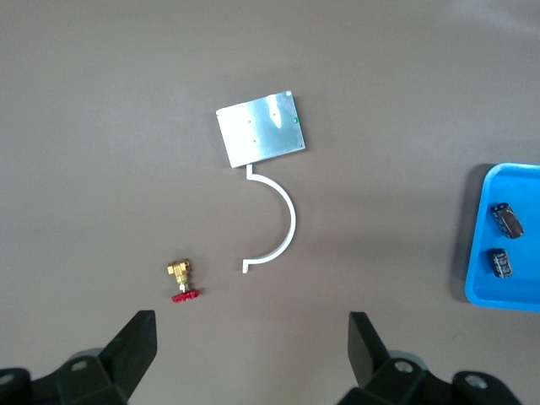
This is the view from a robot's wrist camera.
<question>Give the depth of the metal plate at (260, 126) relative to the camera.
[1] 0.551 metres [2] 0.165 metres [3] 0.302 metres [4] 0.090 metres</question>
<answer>1</answer>
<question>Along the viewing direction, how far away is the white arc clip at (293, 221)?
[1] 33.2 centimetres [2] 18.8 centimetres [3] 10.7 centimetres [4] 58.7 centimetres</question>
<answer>4</answer>
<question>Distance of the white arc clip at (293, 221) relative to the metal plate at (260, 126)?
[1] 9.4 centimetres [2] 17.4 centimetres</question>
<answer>2</answer>
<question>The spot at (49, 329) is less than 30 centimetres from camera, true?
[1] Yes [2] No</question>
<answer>2</answer>
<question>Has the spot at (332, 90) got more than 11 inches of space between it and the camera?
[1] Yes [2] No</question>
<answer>1</answer>
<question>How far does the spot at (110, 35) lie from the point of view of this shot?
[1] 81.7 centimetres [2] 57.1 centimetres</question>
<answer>2</answer>
